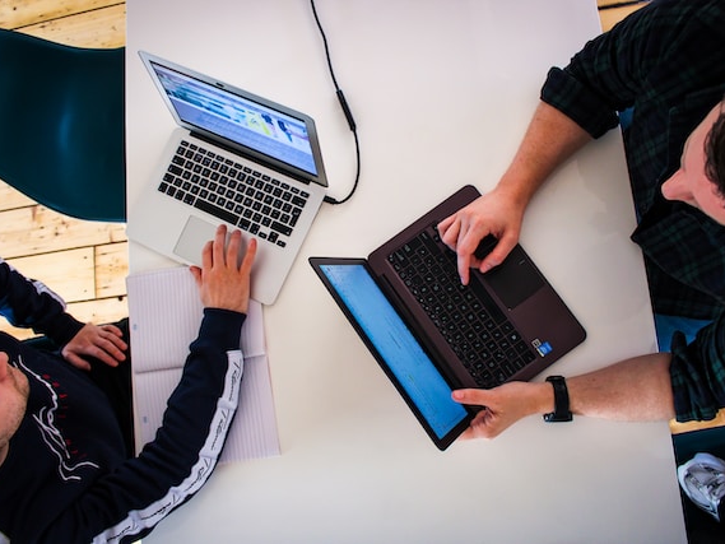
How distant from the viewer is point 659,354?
891 millimetres

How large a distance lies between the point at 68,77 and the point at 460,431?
118 centimetres

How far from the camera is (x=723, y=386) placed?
812mm

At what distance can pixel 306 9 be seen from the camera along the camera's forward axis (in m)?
1.09

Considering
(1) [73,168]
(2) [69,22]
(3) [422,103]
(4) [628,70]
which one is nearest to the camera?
(4) [628,70]

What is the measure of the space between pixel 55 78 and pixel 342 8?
2.30 ft

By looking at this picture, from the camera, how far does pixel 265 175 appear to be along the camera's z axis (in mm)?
1020

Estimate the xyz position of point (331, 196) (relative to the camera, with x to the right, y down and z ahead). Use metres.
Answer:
(-0.06, -0.14, 1.02)

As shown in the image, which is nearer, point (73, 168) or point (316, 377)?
point (316, 377)

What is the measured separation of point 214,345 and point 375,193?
40 centimetres

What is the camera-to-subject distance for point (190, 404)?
911 mm

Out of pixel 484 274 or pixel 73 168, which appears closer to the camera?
pixel 484 274

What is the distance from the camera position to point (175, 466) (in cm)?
89

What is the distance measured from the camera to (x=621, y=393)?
2.86 ft

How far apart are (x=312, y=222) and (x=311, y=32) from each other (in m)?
0.39

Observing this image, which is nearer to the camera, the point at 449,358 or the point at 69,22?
the point at 449,358

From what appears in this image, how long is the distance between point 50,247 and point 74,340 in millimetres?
878

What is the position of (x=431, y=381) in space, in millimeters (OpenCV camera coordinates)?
(114, 181, 902)

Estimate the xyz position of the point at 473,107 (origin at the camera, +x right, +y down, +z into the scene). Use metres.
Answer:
(0.21, -0.31, 1.03)

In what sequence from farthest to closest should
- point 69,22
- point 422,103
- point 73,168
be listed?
point 69,22 > point 73,168 > point 422,103

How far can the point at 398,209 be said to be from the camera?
3.31 feet

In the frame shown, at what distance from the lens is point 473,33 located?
1.04 meters

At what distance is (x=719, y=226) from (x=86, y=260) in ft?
5.86
